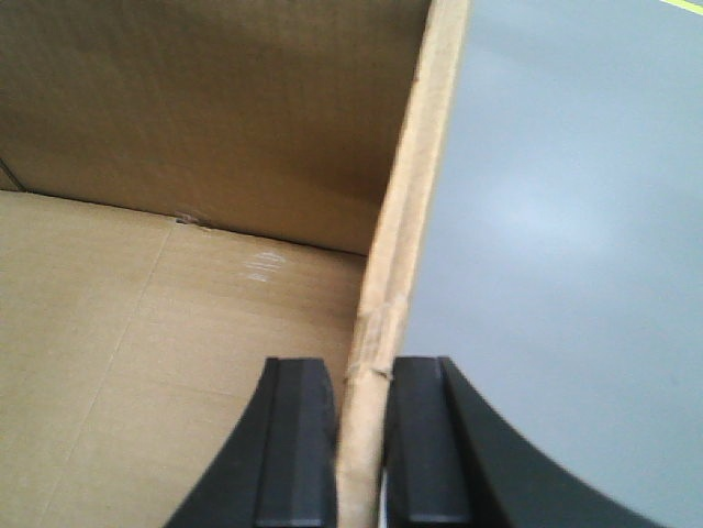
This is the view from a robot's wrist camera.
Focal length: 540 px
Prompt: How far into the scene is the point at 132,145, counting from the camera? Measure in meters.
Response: Around 0.287 m.

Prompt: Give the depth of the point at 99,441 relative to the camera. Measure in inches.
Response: Around 11.2 in.

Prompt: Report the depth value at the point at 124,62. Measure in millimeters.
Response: Around 235 mm.

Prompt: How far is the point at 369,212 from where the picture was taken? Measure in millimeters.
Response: Around 294 mm.

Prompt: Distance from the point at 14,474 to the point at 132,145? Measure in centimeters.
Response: Around 17.6 cm.

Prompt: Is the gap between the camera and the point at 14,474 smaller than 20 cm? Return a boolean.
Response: False

